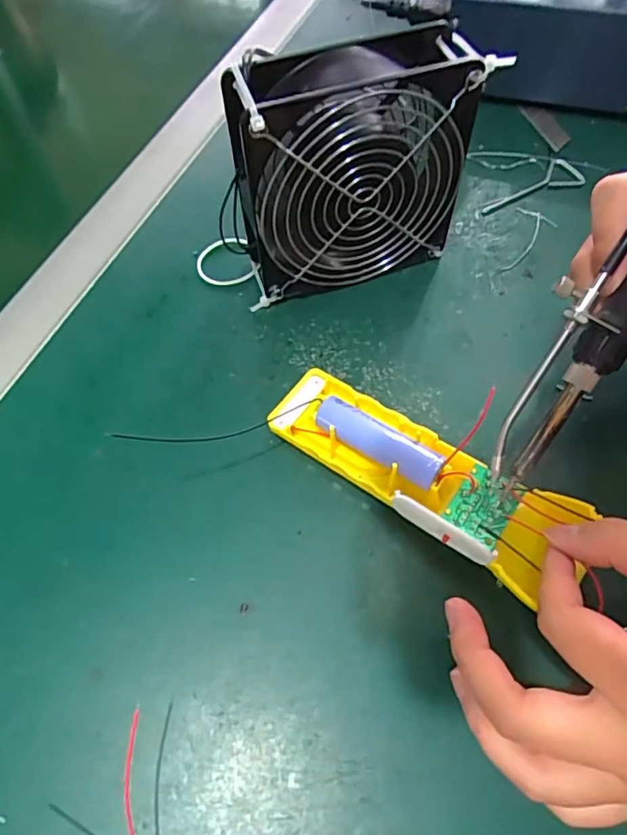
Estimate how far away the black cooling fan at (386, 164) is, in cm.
29.9
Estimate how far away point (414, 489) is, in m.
0.247
